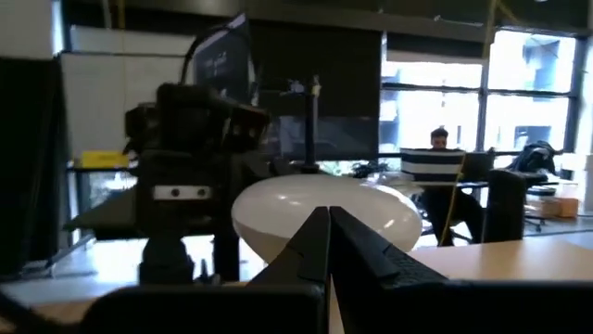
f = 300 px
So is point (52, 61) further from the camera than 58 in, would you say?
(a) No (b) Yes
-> b
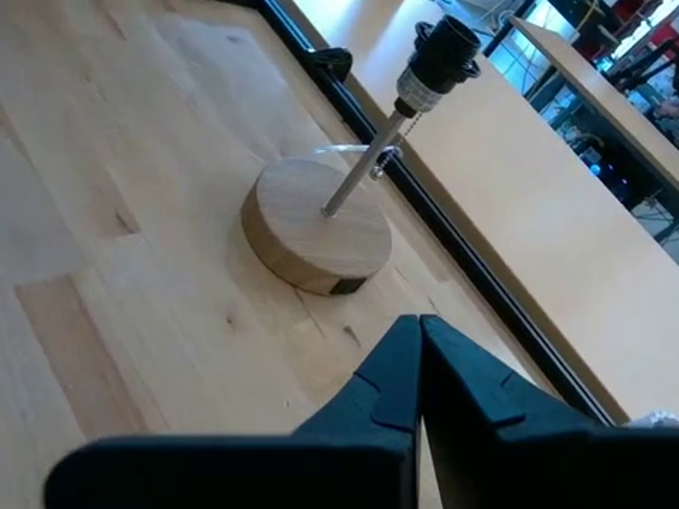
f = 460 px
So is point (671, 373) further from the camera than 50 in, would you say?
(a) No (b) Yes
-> a
